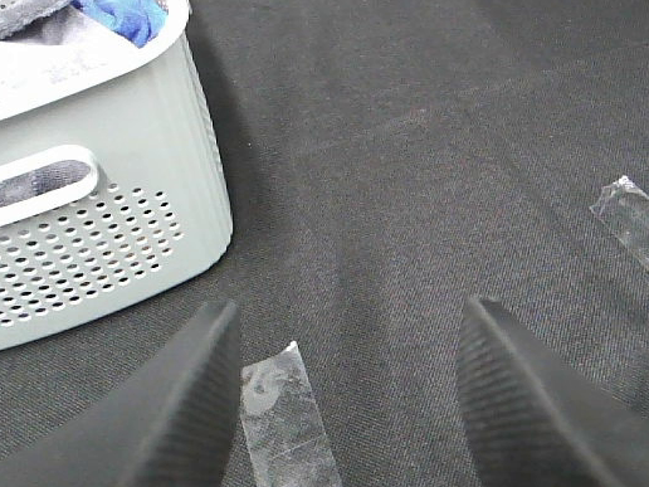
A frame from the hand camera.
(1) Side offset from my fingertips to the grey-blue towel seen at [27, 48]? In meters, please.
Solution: left 0.232 m
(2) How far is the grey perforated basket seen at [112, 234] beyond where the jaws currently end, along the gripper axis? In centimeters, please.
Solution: 23.4 cm
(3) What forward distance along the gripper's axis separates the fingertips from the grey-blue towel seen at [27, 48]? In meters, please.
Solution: 0.371 m
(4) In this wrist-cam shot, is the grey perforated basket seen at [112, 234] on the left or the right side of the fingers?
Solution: left
